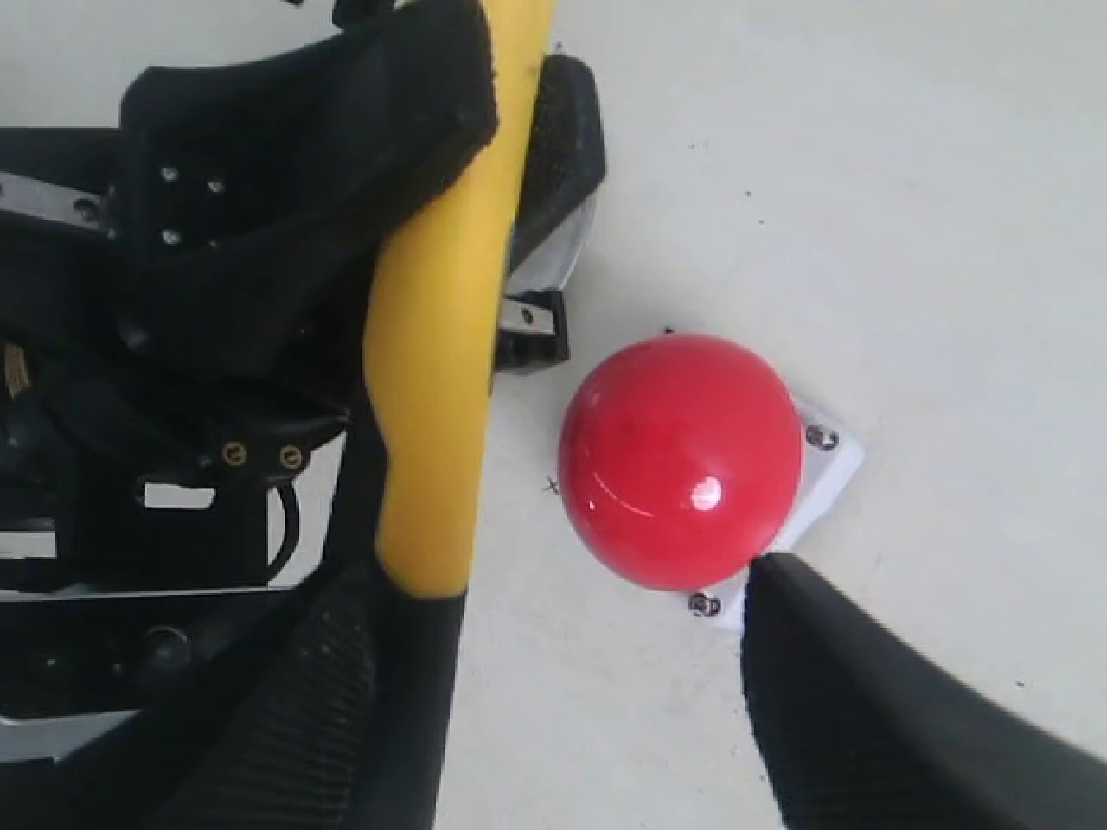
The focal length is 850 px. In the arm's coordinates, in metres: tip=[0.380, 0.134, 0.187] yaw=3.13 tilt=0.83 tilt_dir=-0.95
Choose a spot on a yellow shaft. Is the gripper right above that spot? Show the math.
Yellow shaft: pixel (441, 346)
Where the gripper would land: (876, 629)
Offset right in the image ≈ -0.007 m
Offset up in the image ≈ 0.036 m
Image right, in the arm's axes = (cos(yaw), sin(yaw)) = (cos(3.13), sin(3.13)) = (-1.000, 0.012)
Image up, in the arm's axes = (-sin(yaw), cos(yaw)) = (-0.012, -1.000)
Move = offset right × image right + offset up × image up = -0.007 × (-1.000, 0.012) + 0.036 × (-0.012, -1.000) = (0.007, -0.036) m
Goal = tip + move = (0.380, 0.134) + (0.007, -0.036) = (0.387, 0.098) m
Length of the move = √(0.007² + (-0.036)²) = 0.037 m
Lined up (within 0.02 m)? 0.037 ≥ 0.02, so no
